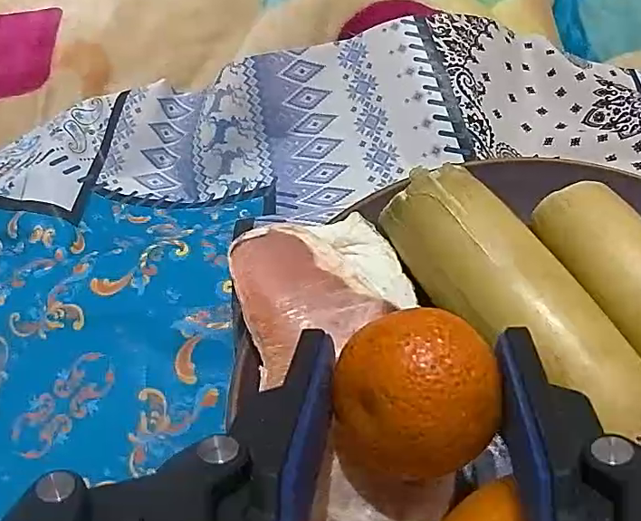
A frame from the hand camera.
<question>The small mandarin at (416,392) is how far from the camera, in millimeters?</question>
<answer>100 mm or so.</answer>
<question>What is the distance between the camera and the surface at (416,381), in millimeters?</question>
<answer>101 mm or so.</answer>
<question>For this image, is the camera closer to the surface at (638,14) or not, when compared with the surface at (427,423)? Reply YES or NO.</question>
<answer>NO</answer>
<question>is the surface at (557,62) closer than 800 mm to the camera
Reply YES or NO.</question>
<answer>YES</answer>
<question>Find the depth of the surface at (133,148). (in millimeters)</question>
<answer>It's roughly 334 mm from the lens.</answer>
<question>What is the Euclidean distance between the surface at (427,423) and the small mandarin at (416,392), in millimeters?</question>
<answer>roughly 6 mm</answer>
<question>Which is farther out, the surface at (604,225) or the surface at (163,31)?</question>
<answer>Looks like the surface at (163,31).</answer>
